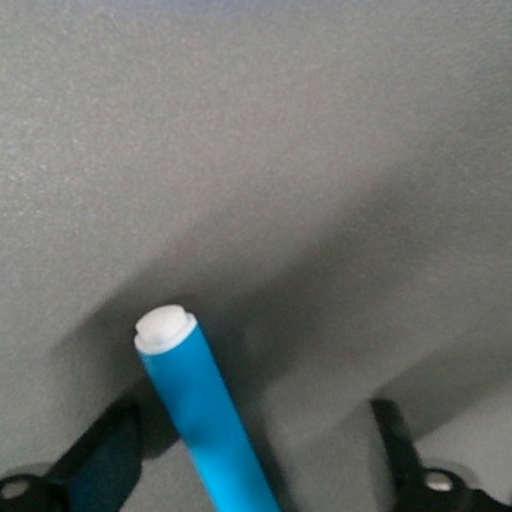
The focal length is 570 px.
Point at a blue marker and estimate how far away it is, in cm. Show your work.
Position in the image: (224, 449)
Edges: (193, 462), (250, 437)
Size in pixels = sqrt((250 - 193)**2 + (462 - 437)**2) = 62 px
Real size ~ 1.5 cm
Distance from the camera = focal length * real size / size in pixels = 570 * 1.5 / 62 = 13.8 cm
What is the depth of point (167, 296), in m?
0.135
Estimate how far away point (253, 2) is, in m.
0.116
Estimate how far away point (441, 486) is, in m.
0.110
